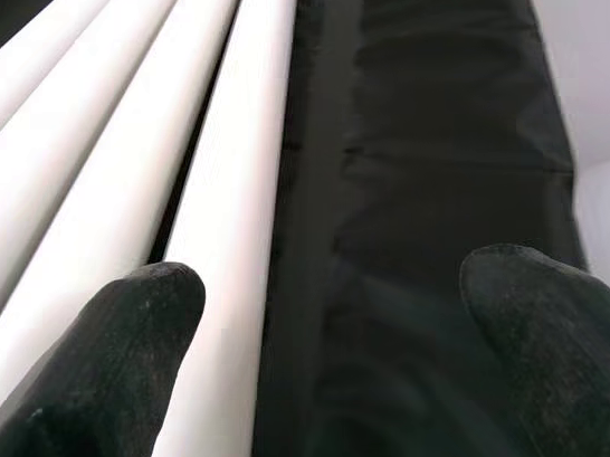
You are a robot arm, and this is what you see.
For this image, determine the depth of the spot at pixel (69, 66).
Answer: 18.1 cm from the camera.
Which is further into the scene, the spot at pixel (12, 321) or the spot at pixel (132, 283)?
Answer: The spot at pixel (12, 321) is deeper.
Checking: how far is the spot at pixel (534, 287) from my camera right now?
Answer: 7.7 cm, roughly.
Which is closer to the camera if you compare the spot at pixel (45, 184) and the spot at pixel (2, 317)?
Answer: I'd say the spot at pixel (2, 317).
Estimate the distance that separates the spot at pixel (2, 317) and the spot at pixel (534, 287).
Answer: It's about 12.7 cm.
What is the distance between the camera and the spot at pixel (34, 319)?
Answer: About 11.8 cm.
